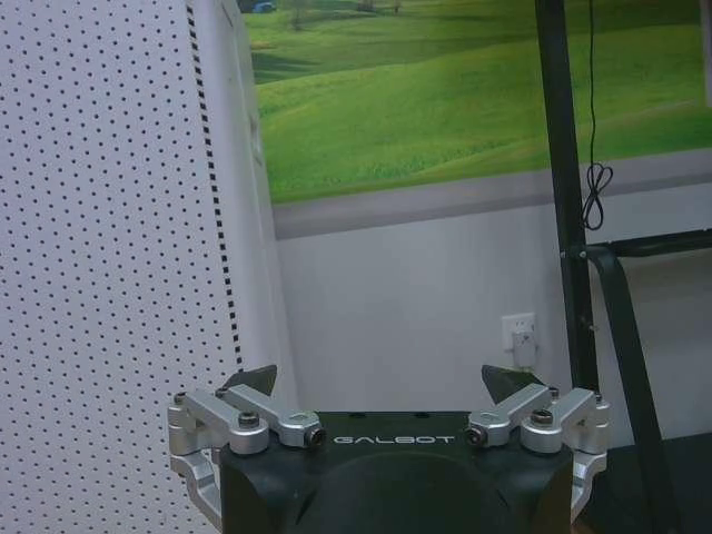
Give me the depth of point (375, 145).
1.028 metres, roughly.
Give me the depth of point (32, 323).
0.511 metres, roughly.
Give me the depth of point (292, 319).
1.044 metres, roughly.
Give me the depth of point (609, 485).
0.904 metres, roughly.
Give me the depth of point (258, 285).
0.563 metres, roughly.
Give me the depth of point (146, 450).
0.523 metres, roughly.
